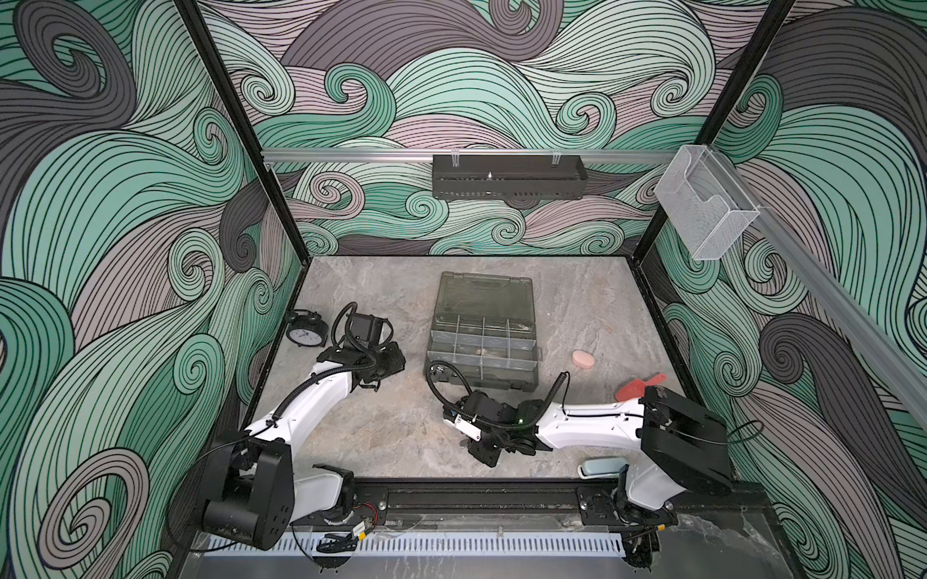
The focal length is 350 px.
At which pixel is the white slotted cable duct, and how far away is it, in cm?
(384, 543), 71.3 cm
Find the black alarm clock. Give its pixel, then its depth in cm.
(306, 328), 94.9 cm
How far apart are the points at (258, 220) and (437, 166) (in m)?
0.533
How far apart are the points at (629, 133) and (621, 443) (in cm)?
80.8
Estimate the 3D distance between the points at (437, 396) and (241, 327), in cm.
58.9
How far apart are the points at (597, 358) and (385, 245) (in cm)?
77.0
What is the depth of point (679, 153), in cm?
91.3
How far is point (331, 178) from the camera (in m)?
1.045
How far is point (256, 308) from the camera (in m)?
0.992
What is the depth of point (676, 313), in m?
1.077
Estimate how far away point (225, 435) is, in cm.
42.8
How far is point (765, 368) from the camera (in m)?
0.776
